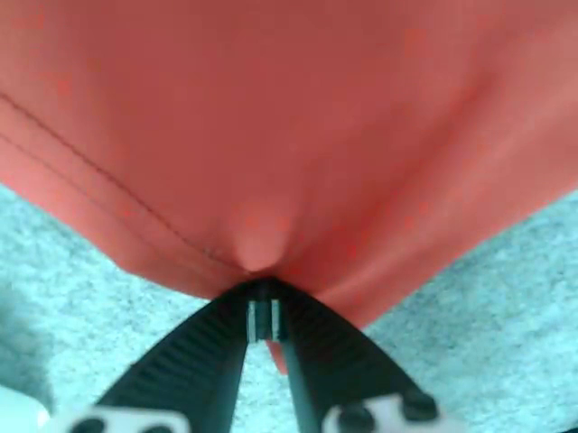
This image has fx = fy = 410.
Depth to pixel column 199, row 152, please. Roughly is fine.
Around 0.10 m
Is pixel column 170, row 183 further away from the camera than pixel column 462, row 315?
No
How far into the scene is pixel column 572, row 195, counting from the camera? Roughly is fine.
Around 0.11 m
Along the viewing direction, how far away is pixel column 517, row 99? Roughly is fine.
Around 0.10 m
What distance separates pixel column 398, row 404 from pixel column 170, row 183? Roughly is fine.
Around 0.07 m
